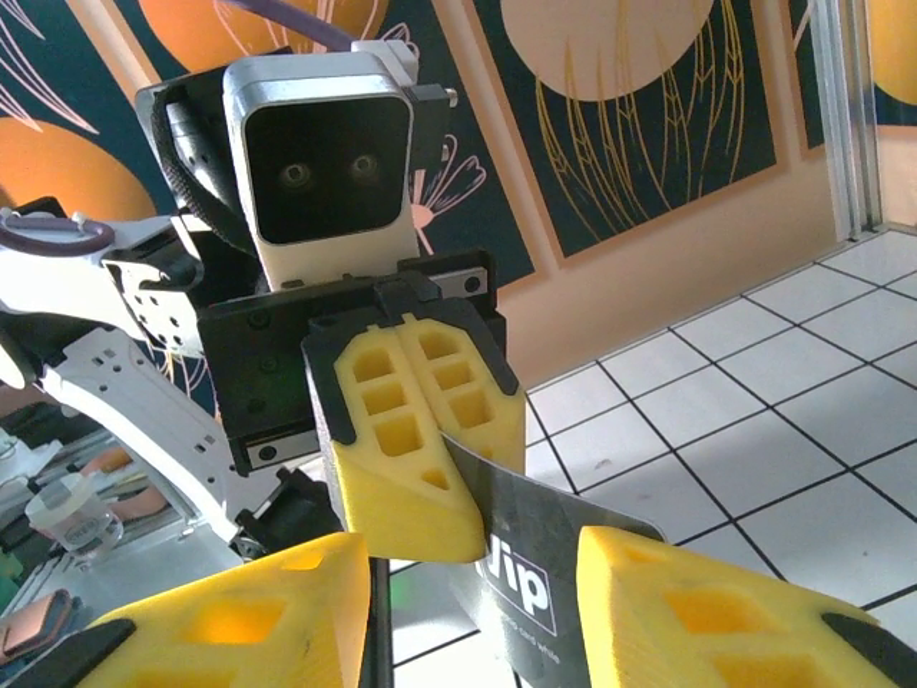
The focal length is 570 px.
Does aligning the hand with the dark credit card at x=579, y=523 involve moving right? -> Yes.
